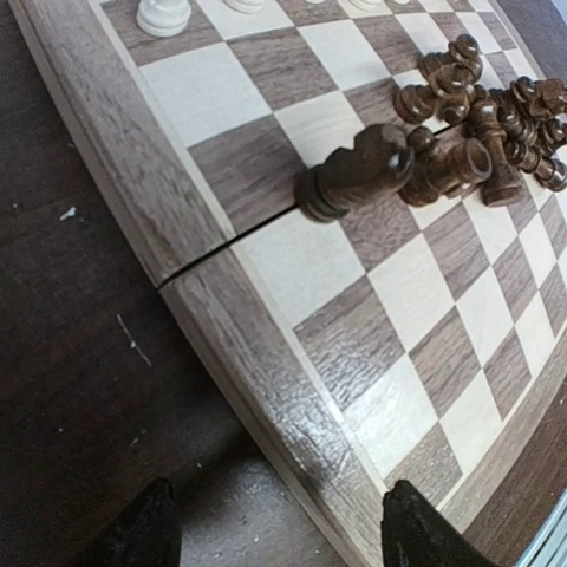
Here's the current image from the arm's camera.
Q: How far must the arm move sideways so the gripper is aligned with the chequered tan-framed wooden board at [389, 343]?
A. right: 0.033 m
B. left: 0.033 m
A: A
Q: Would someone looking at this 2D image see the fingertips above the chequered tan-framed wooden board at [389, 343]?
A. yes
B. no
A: B
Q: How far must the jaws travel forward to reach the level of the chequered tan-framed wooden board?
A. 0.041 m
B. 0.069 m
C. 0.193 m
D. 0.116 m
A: A
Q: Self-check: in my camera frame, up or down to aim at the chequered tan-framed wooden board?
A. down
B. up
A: B
